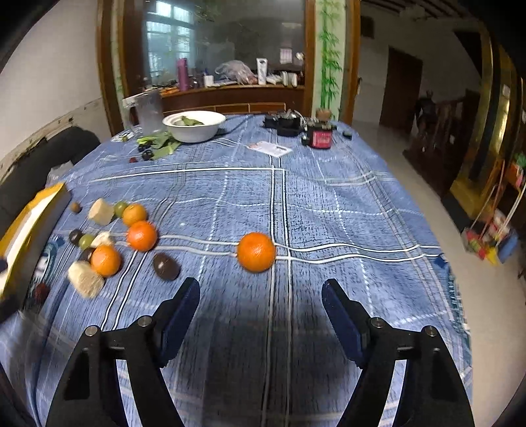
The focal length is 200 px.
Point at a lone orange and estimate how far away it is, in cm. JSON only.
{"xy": [255, 252], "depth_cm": 16.9}
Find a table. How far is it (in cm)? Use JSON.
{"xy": [345, 210], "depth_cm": 24.4}
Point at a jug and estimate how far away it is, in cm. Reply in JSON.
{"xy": [150, 112], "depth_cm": 43.8}
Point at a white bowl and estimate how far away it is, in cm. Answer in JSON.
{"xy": [194, 126], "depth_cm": 37.9}
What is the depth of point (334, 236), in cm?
20.2
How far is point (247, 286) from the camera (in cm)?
17.3
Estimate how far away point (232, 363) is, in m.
0.12
